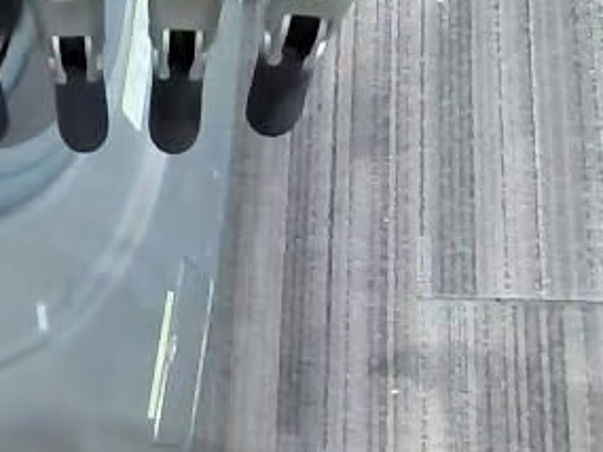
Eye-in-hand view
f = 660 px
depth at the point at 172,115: 17 centimeters
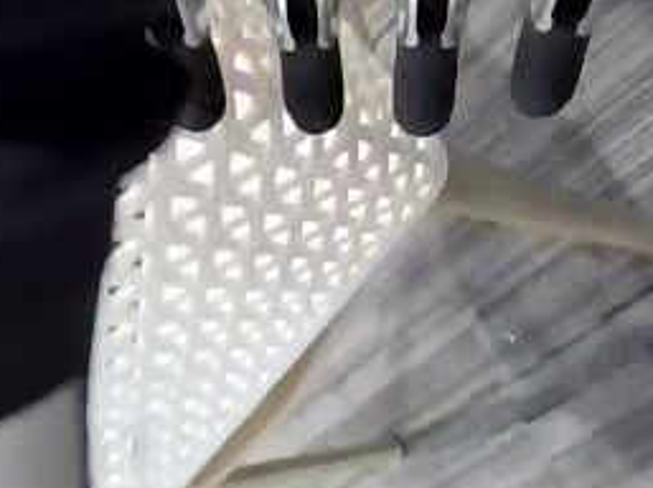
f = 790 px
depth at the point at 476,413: 64 centimeters
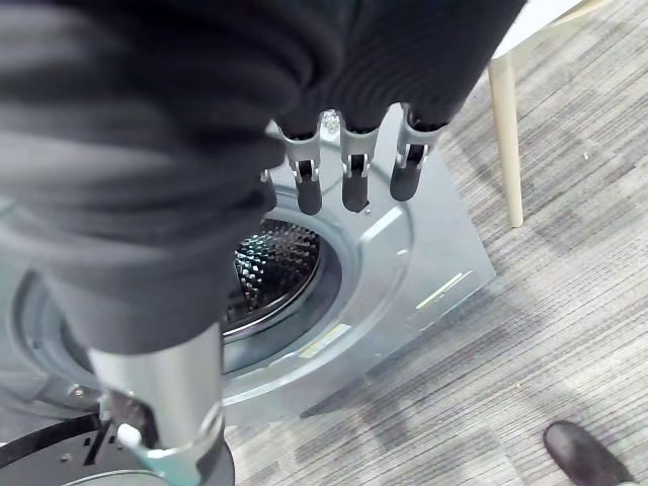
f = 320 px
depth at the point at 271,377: 51 centimeters
